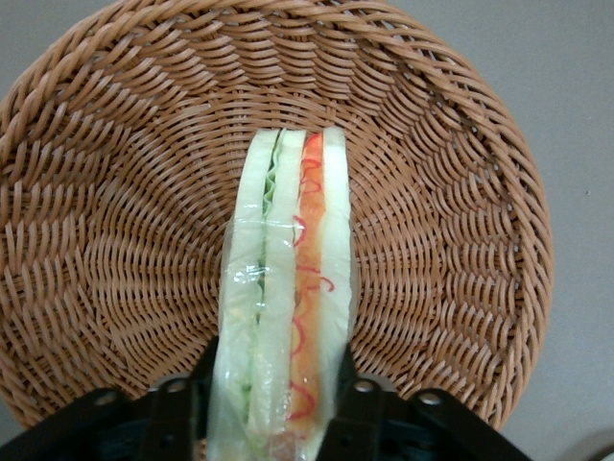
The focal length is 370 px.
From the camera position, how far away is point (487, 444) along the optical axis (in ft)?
0.29

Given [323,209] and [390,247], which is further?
[390,247]

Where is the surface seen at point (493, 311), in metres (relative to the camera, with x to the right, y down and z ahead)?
(0.098, 0.041, 0.198)

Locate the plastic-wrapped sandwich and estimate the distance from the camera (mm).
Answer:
(283,299), 138 mm

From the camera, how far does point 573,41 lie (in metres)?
0.22

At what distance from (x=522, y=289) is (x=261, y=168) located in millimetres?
139

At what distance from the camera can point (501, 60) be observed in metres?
0.22

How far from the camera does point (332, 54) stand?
0.591 ft

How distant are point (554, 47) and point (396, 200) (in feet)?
0.42

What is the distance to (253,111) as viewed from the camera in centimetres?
20.9

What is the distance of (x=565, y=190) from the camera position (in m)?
0.23

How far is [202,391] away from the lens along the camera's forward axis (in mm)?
123

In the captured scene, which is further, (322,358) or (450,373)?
(450,373)

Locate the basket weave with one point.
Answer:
(116, 241)

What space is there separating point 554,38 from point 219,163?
20.8 cm

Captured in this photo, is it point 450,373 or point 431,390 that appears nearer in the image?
point 431,390

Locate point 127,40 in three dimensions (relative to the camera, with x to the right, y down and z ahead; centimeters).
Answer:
(-8.2, -8.8, 16.6)

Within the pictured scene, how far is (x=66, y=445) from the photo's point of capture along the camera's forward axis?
0.09m

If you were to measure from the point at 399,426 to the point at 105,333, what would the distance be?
20.2 cm
